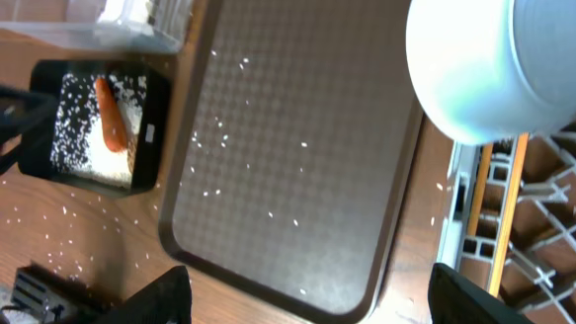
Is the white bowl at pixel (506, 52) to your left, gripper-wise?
nope

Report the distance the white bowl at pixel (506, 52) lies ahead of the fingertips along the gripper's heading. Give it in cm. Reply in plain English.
The approach-axis offset between the TCP and the white bowl at pixel (506, 52) is 9.1 centimetres.

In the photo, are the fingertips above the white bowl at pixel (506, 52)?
Nope.

